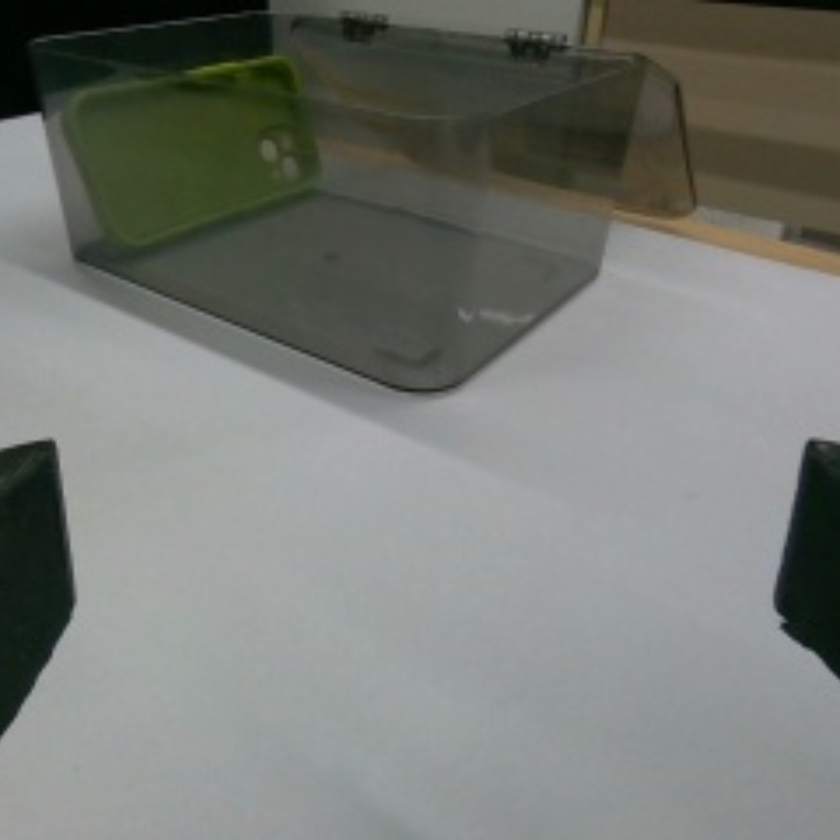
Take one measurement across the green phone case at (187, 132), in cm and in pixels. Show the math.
Physical span ≈ 5.4 cm
Opposite edges: (173, 77), (211, 222)
Span in the image = √((211 − 173)² + (222 − 77)²) = 150 px
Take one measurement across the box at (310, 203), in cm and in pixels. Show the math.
Physical span ≈ 35.0 cm
Opposite edges: (64, 203), (691, 203)
Span in the image = 691 − 64 = 627 px
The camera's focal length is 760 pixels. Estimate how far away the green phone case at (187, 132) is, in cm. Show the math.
Distance from the camera = focal length × physical span ÷ span in the image = 760 × 5.4 ÷ 150 = 27.4 cm
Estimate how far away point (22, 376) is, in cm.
28.9
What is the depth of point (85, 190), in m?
0.346
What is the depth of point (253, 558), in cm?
21.1
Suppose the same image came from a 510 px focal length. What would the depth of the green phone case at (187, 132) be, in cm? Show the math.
Distance from the camera = focal length × physical span ÷ span in the image = 510 × 5.4 ÷ 150 = 18.4 cm
